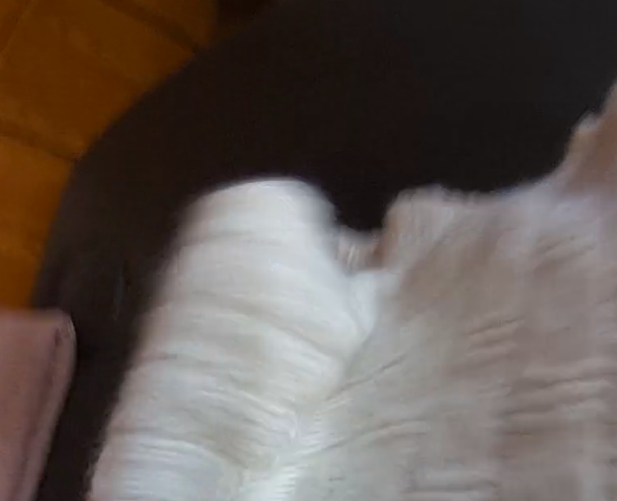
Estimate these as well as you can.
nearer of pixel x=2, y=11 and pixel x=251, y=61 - Pixel x=251, y=61.
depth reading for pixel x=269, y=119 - 33.7 centimetres.
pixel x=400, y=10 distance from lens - 29.1 centimetres.
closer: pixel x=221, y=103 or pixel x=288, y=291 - Pixel x=288, y=291.
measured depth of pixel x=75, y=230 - 52.0 centimetres.
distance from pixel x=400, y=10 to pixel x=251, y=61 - 13.9 centimetres.
